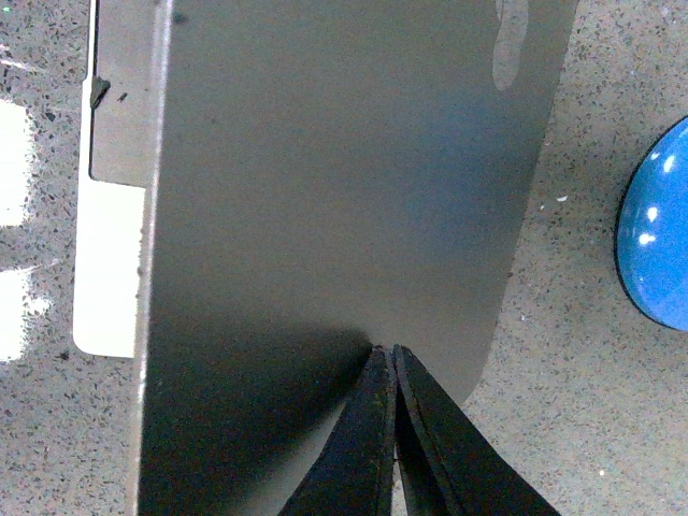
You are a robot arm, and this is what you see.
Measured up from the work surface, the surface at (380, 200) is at 12.9 centimetres.
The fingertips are 12.8 centimetres off the work surface.
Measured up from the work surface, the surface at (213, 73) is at 15.5 centimetres.
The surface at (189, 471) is 15.7 centimetres above the work surface.
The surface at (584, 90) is 0.0 centimetres above the work surface.
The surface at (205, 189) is 15.6 centimetres above the work surface.
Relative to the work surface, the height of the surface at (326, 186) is 14.1 centimetres.
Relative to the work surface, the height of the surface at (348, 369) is 13.0 centimetres.
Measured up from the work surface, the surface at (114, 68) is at 0.0 centimetres.
